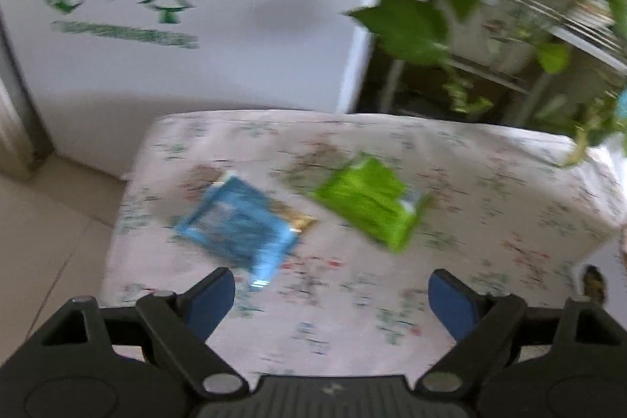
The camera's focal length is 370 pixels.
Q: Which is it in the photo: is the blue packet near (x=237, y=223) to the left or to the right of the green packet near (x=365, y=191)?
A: Left
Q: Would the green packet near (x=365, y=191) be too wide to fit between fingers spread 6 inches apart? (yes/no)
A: No
